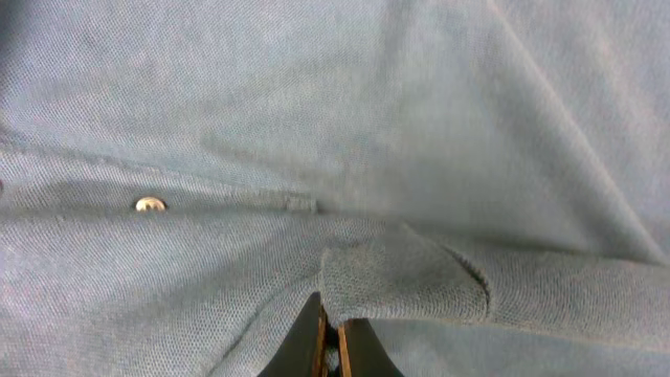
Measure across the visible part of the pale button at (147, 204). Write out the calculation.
Real span ≈ 1.3 cm
Edges: (134, 204), (166, 204)
Span in the image = 166 − 134 = 32 px
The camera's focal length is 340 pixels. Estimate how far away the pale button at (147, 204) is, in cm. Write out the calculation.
Depth = focal length × real span / span in the image = 340 × 1.3 / 32 = 13.8 cm
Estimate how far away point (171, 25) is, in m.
0.143
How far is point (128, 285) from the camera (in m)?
0.146
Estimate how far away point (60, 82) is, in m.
0.134
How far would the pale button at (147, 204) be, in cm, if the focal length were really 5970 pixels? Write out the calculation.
Depth = focal length × real span / span in the image = 5970 × 1.3 / 32 = 242.5 cm
